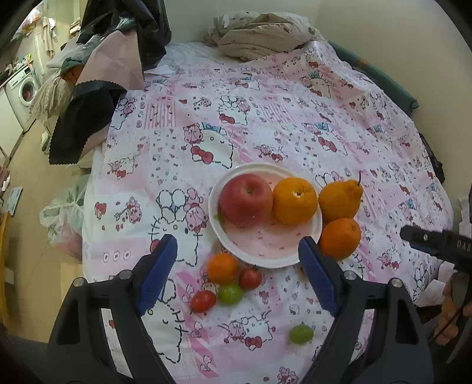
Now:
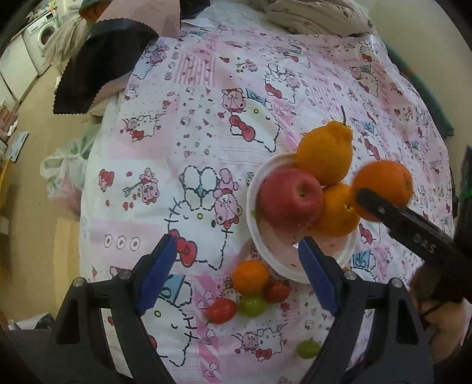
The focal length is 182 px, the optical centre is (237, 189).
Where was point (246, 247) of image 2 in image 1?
[216, 245]
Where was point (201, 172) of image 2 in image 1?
[172, 193]
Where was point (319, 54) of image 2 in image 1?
[270, 74]
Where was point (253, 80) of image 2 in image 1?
[208, 114]
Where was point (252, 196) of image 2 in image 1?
[214, 204]
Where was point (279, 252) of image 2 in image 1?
[246, 246]
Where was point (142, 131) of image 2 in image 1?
[124, 170]
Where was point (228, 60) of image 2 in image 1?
[185, 101]
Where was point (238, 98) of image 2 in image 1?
[196, 131]
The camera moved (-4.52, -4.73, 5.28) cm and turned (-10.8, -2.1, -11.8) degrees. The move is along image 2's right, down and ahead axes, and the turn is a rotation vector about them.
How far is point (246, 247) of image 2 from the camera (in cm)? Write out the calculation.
Same point in image 1: (216, 245)
Lens distortion: small
Without the rotation = (216, 245) rotated by (10.8, 2.1, 11.8) degrees = (216, 205)
Shift in y = 205 - 247 = -42 px
Pixels from centre = 205 - 189 = 16 px
Depth = (focal length × move down - pixels from centre × move ahead) / shift = (182 × (-4.73) - 16 × 5.28) / (-42) = (-860.86 - 84.48) / (-42) = -945.34 / (-42) = 22.5 cm
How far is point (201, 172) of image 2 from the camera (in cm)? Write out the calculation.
Same point in image 1: (172, 193)
Lens distortion: small
Without the rotation = (172, 193) rotated by (10.8, 2.1, 11.8) degrees = (182, 146)
Shift in y = 146 - 172 = -26 px
Pixels from centre = 146 - 189 = -43 px
Depth = (focal length × move down - pixels from centre × move ahead) / shift = (182 × (-4.73) - (-43) × 5.28) / (-26) = (-860.86 - (-227.04)) / (-26) = -633.82 / (-26) = 24.4 cm
